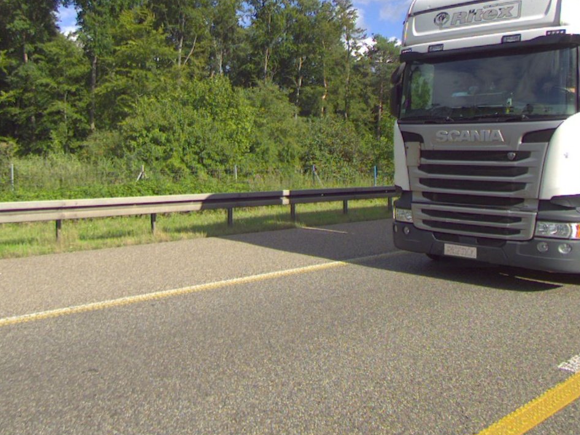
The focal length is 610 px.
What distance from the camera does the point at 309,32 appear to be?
77842 mm

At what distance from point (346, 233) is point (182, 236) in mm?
3200

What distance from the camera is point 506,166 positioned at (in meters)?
7.54

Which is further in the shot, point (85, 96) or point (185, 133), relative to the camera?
point (85, 96)

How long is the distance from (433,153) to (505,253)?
1.43 m

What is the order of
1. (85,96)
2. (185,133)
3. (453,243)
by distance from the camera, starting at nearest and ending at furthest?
(453,243), (185,133), (85,96)

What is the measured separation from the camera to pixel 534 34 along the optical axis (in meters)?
7.24

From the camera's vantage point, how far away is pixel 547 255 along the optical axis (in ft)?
24.0

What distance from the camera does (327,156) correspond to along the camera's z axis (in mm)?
26729

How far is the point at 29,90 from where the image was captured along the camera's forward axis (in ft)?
202

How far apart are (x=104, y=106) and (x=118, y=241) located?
5063cm

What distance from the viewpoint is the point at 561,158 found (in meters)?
7.18

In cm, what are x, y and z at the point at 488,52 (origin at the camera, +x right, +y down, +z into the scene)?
(292, -241, 959)

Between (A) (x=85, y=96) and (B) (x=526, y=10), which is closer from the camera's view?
(B) (x=526, y=10)

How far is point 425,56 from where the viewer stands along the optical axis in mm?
8169

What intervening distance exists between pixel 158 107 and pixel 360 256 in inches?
633

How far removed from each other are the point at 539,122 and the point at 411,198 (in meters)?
1.78

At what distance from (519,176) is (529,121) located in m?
0.60

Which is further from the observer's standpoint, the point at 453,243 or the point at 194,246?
the point at 194,246

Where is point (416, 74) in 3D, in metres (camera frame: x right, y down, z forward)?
(1.65, -1.86, 8.40)

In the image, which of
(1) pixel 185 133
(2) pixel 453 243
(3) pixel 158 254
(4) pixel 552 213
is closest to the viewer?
(4) pixel 552 213

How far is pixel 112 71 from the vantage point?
5753 centimetres

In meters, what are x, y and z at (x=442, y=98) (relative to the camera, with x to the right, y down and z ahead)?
(2.21, -1.71, 9.39)
